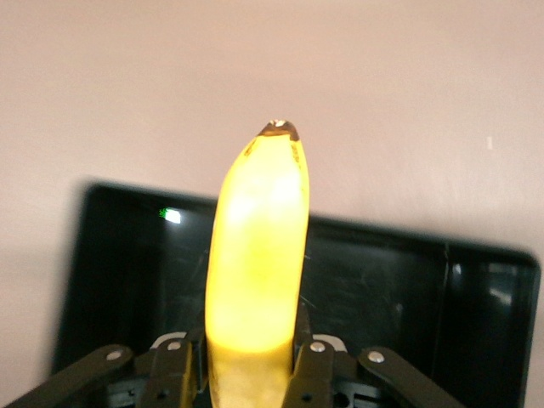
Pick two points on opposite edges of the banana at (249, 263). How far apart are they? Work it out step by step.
Physical size: about 3.5 cm
Endpoints: (209, 259), (301, 269)
Size in the image = sqrt((301 - 209)^2 + (269 - 259)^2) = 93 px
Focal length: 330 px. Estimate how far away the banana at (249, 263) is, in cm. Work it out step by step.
Depth = focal length * physical size / size in the image = 330 * 3.5 / 93 = 12.4 cm
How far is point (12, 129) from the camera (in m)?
0.325
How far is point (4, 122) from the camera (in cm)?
32.5
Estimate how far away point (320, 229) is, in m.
0.309
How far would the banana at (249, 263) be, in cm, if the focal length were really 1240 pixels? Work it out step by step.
Depth = focal length * physical size / size in the image = 1240 * 3.5 / 93 = 46.7 cm
